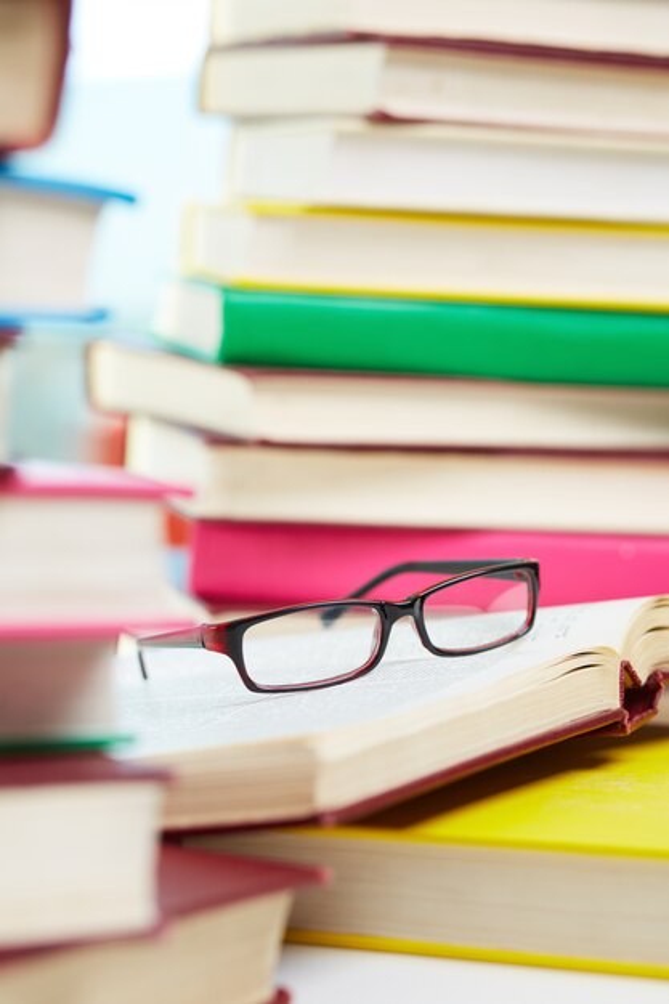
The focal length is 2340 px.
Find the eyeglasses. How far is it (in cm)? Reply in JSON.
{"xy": [369, 627], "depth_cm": 101.3}
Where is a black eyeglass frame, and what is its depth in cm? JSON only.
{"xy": [385, 619], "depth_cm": 90.8}
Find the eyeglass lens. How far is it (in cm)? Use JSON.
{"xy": [312, 645], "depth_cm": 96.7}
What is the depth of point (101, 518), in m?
0.719
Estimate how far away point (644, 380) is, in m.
1.096
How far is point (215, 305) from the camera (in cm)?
108.6
